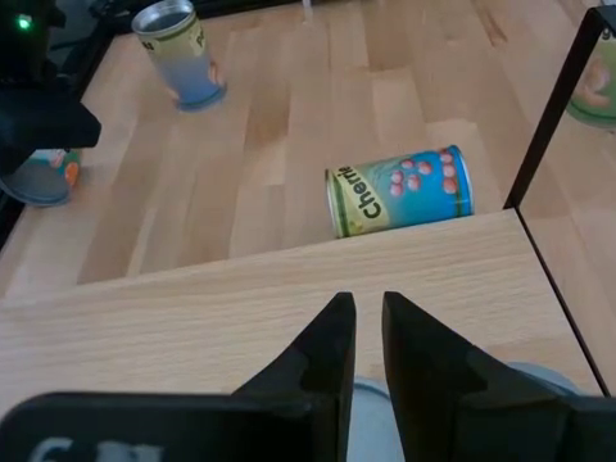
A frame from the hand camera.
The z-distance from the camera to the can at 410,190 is 28.8 cm.
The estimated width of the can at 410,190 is 5.0 cm.
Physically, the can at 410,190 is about 9.7 cm in length.
